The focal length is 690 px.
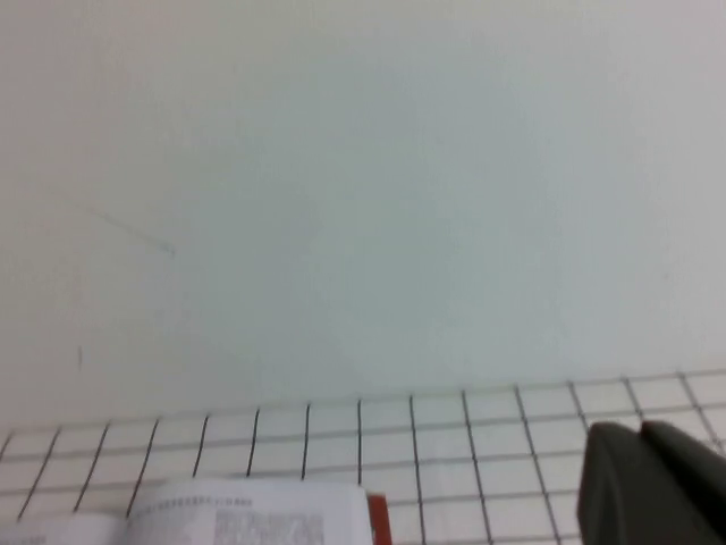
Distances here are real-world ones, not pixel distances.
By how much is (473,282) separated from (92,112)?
312 millimetres

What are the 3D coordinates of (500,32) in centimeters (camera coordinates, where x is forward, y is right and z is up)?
(43.9, 8.8, 16.1)

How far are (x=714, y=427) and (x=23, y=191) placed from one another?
57.6 cm

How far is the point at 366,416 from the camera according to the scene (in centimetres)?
63.4

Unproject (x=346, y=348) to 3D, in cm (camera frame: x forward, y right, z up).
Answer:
(60.8, -1.3, -5.4)

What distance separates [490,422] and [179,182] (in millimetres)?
334

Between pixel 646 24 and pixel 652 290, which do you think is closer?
pixel 646 24

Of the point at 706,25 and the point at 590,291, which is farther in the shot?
the point at 590,291

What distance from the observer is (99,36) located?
0.44m

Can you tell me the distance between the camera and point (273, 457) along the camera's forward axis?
1.988 ft

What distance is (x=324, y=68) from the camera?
452mm

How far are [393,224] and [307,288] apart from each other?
0.09m

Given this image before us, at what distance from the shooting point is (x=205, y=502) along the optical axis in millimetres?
569

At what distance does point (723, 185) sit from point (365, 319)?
0.29m

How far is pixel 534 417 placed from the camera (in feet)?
2.00

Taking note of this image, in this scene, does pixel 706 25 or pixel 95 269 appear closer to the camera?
pixel 706 25

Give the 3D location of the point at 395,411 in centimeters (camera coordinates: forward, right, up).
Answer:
(63.4, 3.2, -11.5)

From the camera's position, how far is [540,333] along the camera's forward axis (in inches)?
23.69

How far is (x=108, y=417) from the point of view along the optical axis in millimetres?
655

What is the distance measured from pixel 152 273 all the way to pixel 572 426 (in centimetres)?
37.5

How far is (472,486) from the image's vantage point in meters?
0.56
